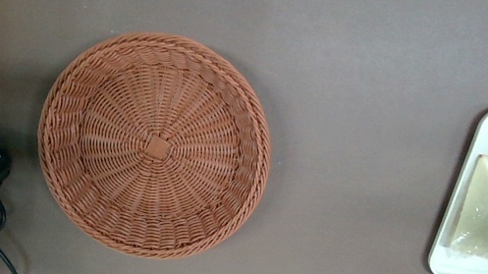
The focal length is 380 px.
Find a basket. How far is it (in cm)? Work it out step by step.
Pixel: (153, 134)
Endpoints: (39, 145), (269, 145)
Apparent size = 269 - 39 = 230 px
Physical size ~ 28.9 cm
Distance from the camera = focal length * physical size / apparent size = 380 * 28.9 / 230 = 47.7 cm
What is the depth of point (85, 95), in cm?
49.0
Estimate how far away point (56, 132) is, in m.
0.48
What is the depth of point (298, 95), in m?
0.51
